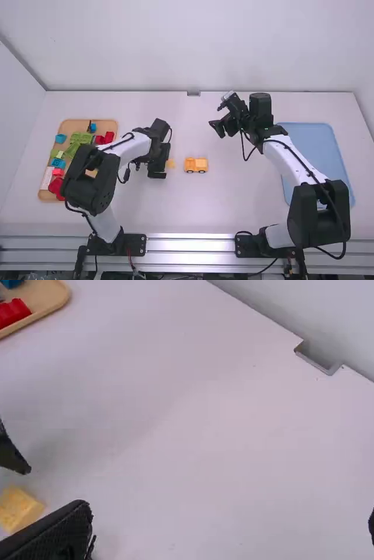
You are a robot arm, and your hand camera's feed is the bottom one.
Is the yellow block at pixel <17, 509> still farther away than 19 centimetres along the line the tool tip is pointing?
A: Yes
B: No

B

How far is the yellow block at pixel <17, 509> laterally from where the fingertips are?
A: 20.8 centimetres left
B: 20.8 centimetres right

A

